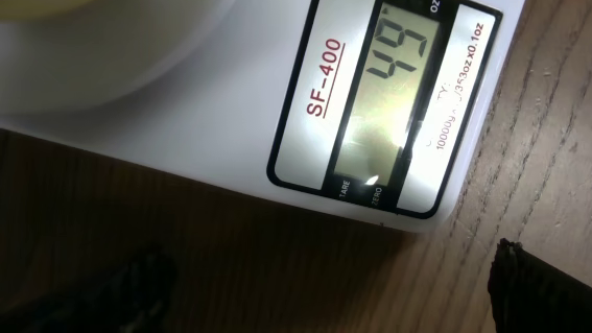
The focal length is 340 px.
1. Give the along-axis distance from the fingertip plane to the display at (404,33). [m]
Along the gripper's pointing direction, the display at (404,33) lies ahead of the fingertips by 0.033 m.
2. Should the jaws be shifted right to match up with the display at (404,33)?
yes
3. Where is the white scale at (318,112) relative to my fingertips, in my own frame in m?
To touch the white scale, the robot must shift its gripper 0.004 m left, 0.037 m up and 0.023 m forward.
4. vertical distance from gripper axis to the display at (404,33) (end-effector frame) in m?
In the wrist camera image, the vertical offset of the display at (404,33) from the gripper's pointing line is 0.058 m up.
